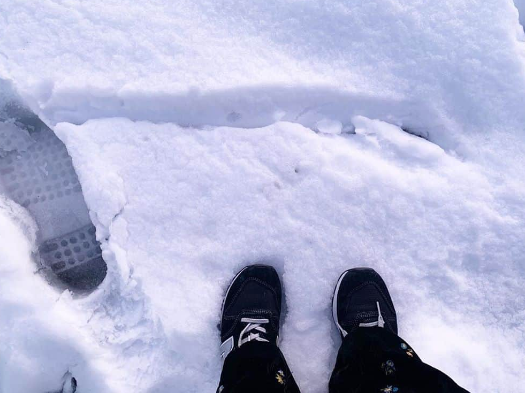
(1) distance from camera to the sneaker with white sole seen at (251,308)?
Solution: 74.9 centimeters
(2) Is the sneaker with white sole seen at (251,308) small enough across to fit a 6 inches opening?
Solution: yep
